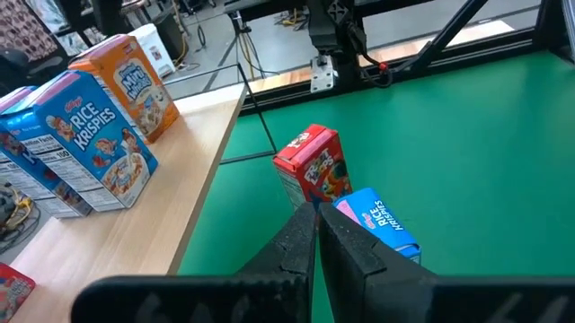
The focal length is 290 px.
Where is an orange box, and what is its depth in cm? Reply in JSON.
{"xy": [117, 62], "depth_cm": 34.4}
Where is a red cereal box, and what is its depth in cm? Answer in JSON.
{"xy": [308, 161], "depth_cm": 31.8}
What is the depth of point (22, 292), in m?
0.25
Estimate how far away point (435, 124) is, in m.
0.48
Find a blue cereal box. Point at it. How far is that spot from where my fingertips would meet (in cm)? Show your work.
Where the fingertips would meet: at (317, 215), depth ≈ 11.0 cm
Blue cereal box: at (362, 205), depth ≈ 24.5 cm
Forward = object depth - fingertip depth = 24.5 - 11.0 = 13.5 cm
Right of the fingertips ≈ 5.1 cm
Down from the fingertips ≈ 1.6 cm
Total distance = √(forward² + right² + down²) = √(13.5² + 5.1² + 1.6²) = 14.5 cm
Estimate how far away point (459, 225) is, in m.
0.34
